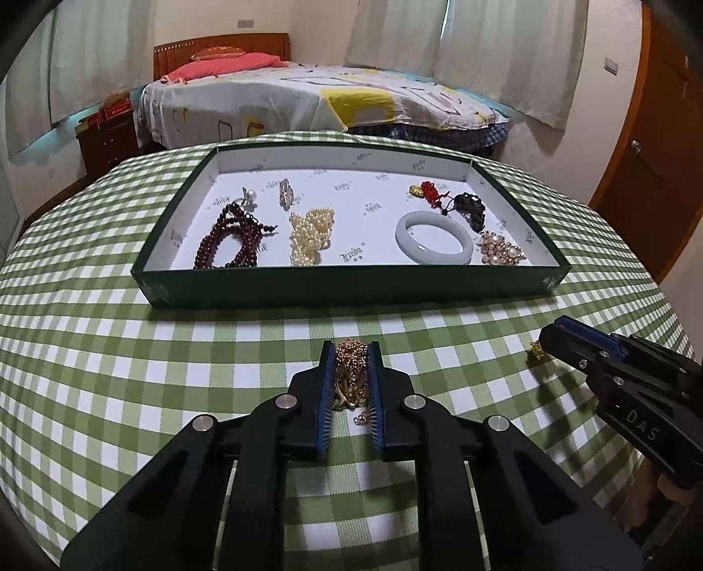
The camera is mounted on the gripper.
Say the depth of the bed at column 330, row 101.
About 43.5 centimeters.
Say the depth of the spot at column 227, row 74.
About 125.8 centimeters.
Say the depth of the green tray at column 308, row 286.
About 15.0 centimeters.
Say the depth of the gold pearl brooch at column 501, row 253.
About 21.2 centimeters.
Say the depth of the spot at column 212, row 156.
About 25.4 centimeters.
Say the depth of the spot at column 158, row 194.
About 24.7 centimeters.
